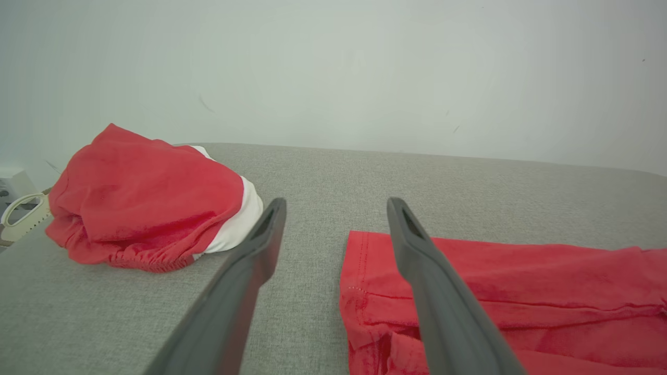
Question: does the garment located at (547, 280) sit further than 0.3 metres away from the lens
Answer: no

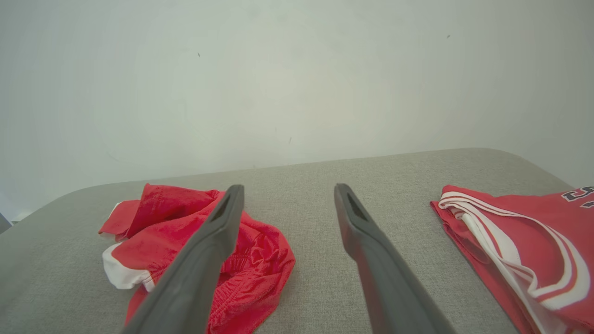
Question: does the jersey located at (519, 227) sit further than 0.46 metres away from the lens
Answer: no

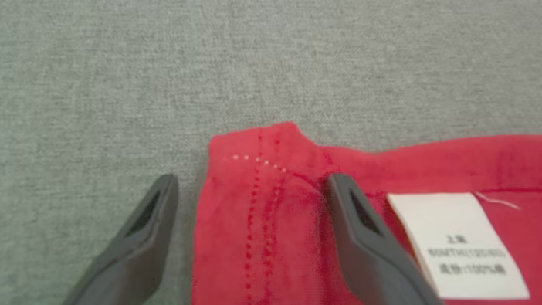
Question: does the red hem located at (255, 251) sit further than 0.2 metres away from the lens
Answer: no

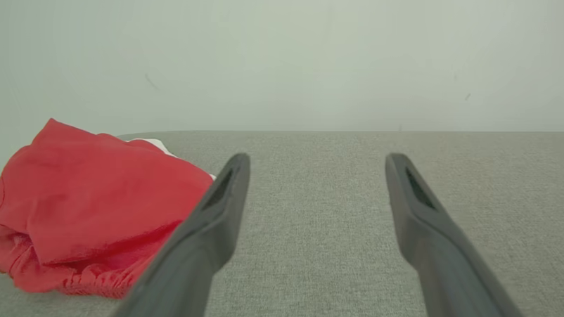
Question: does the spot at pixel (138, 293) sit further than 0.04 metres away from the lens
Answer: yes

